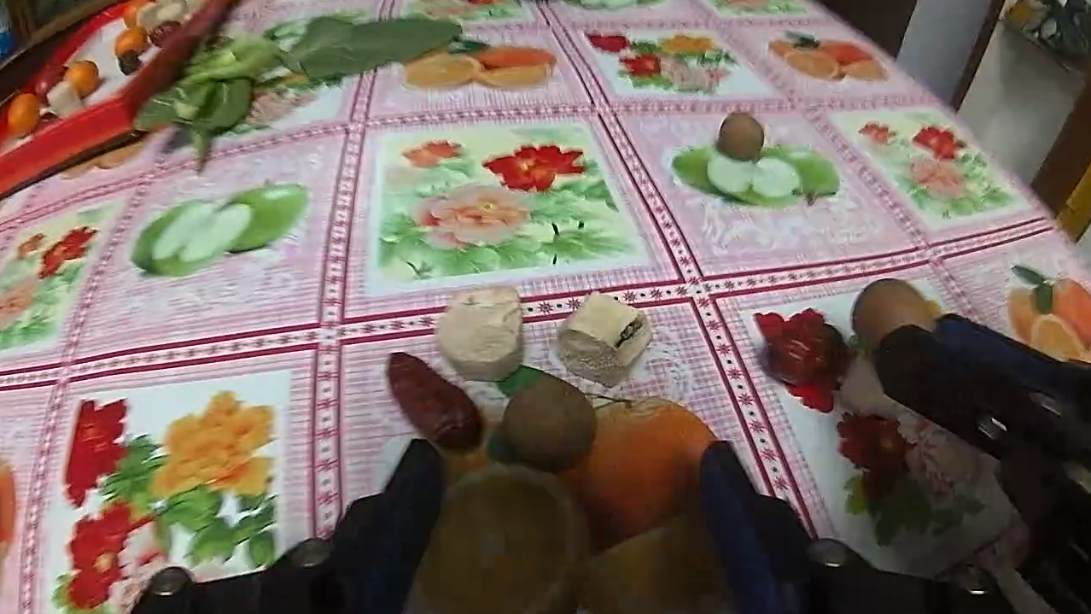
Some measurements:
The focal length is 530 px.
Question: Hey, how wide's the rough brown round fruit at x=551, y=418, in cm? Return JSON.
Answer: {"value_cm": 2.2}

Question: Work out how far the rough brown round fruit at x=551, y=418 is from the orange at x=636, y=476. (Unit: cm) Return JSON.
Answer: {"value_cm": 2.8}

